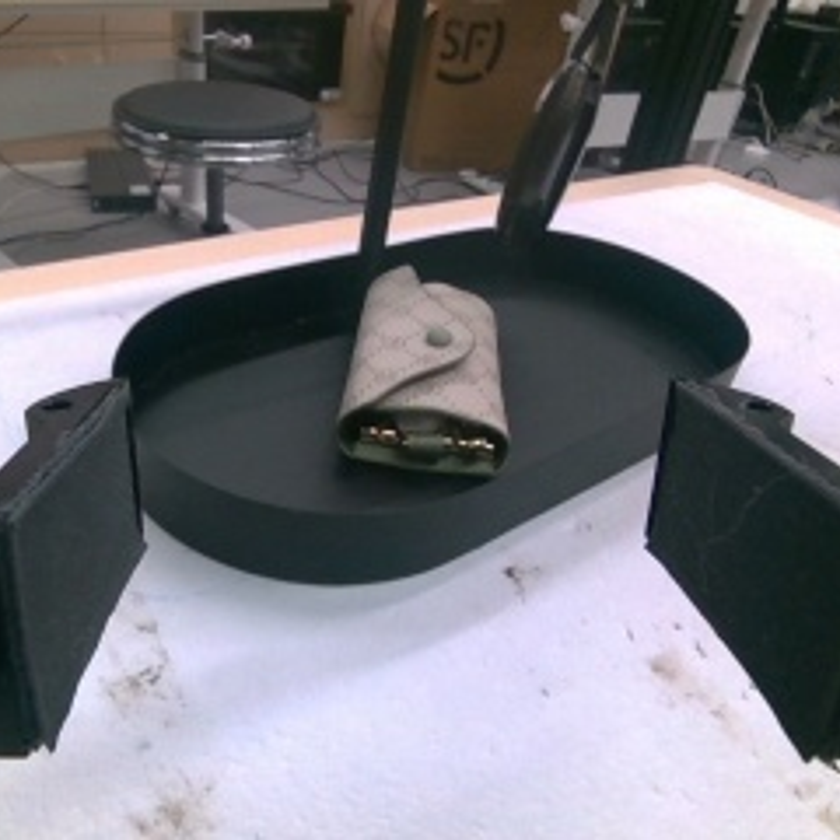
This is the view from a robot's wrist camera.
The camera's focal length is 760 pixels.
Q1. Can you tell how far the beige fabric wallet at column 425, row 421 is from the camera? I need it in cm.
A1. About 27.5 cm.

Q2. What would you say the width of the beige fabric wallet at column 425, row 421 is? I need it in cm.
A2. I'd say 5.5 cm.

